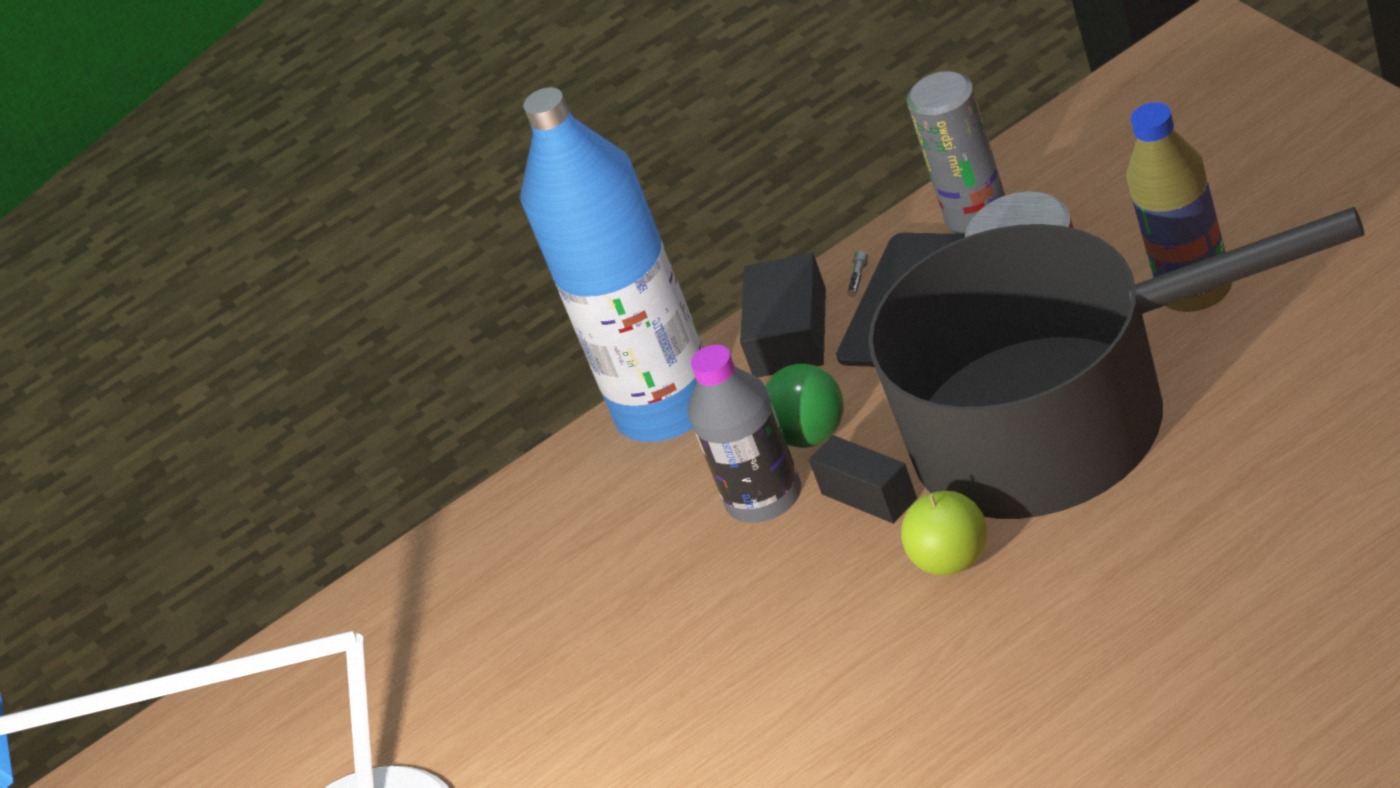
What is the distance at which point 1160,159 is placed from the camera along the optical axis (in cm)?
250.2

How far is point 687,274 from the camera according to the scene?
170.10 inches

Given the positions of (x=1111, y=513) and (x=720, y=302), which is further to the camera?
(x=720, y=302)

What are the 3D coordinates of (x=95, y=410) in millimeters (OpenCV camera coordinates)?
(-801, 22, 4474)

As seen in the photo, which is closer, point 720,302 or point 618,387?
point 618,387

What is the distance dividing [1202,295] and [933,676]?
1.311 ft

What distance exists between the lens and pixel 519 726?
8.094 ft

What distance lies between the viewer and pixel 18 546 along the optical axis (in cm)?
431.0

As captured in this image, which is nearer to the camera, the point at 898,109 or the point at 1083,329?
the point at 1083,329

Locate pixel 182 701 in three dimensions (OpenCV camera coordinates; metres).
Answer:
(-0.398, 0.236, 2.594)

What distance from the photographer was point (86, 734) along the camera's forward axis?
4009 millimetres

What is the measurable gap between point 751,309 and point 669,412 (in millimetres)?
111

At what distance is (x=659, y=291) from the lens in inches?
101.46

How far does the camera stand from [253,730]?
254.7 centimetres

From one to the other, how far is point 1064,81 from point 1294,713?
87.22 inches

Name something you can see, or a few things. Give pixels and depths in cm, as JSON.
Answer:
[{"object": "bottle", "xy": [741, 438], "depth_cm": 249.7}]

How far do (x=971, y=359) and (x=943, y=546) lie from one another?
239 mm

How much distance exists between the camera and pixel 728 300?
4.258 m
